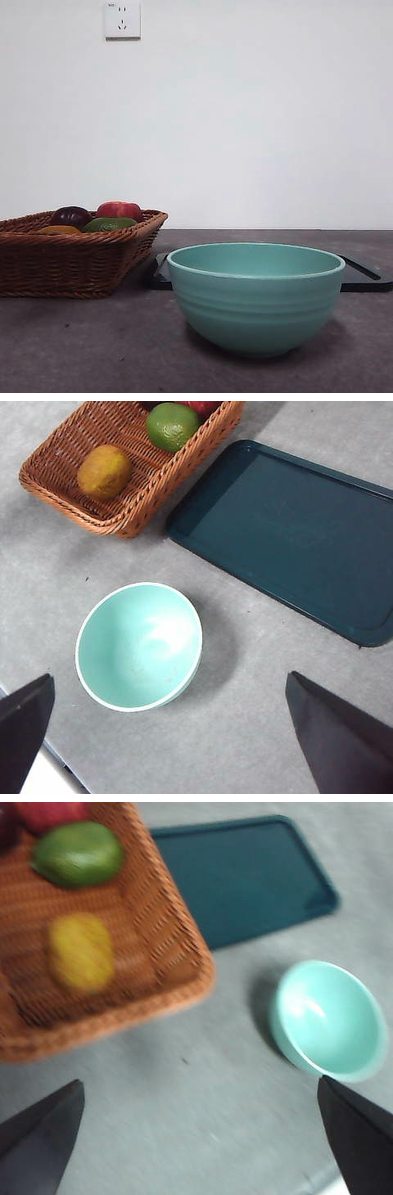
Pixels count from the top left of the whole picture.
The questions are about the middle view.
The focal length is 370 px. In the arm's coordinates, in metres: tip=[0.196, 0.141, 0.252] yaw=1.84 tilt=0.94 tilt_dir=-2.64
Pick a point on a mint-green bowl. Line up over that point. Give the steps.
Mint-green bowl: at (139, 644)
Spot straight below the gripper: (250, 764)
Error right in the picture ≈ -0.101 m
Error up in the picture ≈ 0.115 m
Picture right, in the arm's axes = (cos(yaw), sin(yaw)) = (cos(1.84), sin(1.84)) = (-0.266, 0.964)
Picture up, in the arm's axes = (-sin(yaw), cos(yaw)) = (-0.964, -0.266)
Move = error right * picture right + error up * picture up = -0.101 * (-0.266, 0.964) + 0.115 * (-0.964, -0.266) = (-0.084, -0.128) m
Target = tip + move = (0.196, 0.141) + (-0.084, -0.128) = (0.112, 0.013) m
Distance to move = sqrt((-0.084)^2 + (-0.128)^2) = 0.153 m
Lined up to begin with (within 0.02 m)? 0.153 >= 0.02, so no
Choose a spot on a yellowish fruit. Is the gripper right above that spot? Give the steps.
Yellowish fruit: at (104, 472)
Spot straight below the gripper: (250, 764)
Error right in the picture ≈ -0.132 m
Error up in the picture ≈ 0.316 m
Picture right, in the arm's axes = (cos(yaw), sin(yaw)) = (cos(1.84), sin(1.84)) = (-0.266, 0.964)
Picture up, in the arm's axes = (-sin(yaw), cos(yaw)) = (-0.964, -0.266)
Move = error right * picture right + error up * picture up = -0.132 * (-0.266, 0.964) + 0.316 * (-0.964, -0.266) = (-0.270, -0.211) m
Target = tip + move = (0.196, 0.141) + (-0.270, -0.211) = (-0.074, -0.070) m
Distance to move = sqrt((-0.270)^2 + (-0.211)^2) = 0.343 m
Lined up (within 0.02 m)? 0.343 >= 0.02, so no
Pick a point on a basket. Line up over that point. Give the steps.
Basket: at (123, 524)
Spot straight below the gripper: (250, 764)
Error right in the picture ≈ -0.100 m
Error up in the picture ≈ 0.226 m
Picture right, in the arm's axes = (cos(yaw), sin(yaw)) = (cos(1.84), sin(1.84)) = (-0.266, 0.964)
Picture up, in the arm's axes = (-sin(yaw), cos(yaw)) = (-0.964, -0.266)
Move = error right * picture right + error up * picture up = -0.100 * (-0.266, 0.964) + 0.226 * (-0.964, -0.266) = (-0.191, -0.157) m
Target = tip + move = (0.196, 0.141) + (-0.191, -0.157) = (0.005, -0.016) m
Distance to move = sqrt((-0.191)^2 + (-0.157)^2) = 0.247 m
Lined up to begin with (within 0.02 m)? 0.247 >= 0.02, so no
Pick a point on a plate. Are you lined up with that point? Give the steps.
Plate: at (303, 532)
Spot straight below the gripper: (250, 764)
Error right in the picture ≈ 0.081 m
Error up in the picture ≈ 0.221 m
Picture right, in the arm's axes = (cos(yaw), sin(yaw)) = (cos(1.84), sin(1.84)) = (-0.266, 0.964)
Picture up, in the arm's axes = (-sin(yaw), cos(yaw)) = (-0.964, -0.266)
Move = error right * picture right + error up * picture up = 0.081 * (-0.266, 0.964) + 0.221 * (-0.964, -0.266) = (-0.235, 0.019) m
Target = tip + move = (0.196, 0.141) + (-0.235, 0.019) = (-0.039, 0.160) m
Distance to move = sqrt((-0.235)^2 + 0.019^2) = 0.236 m
Lined up (within 0.02 m)? 0.236 >= 0.02, so no
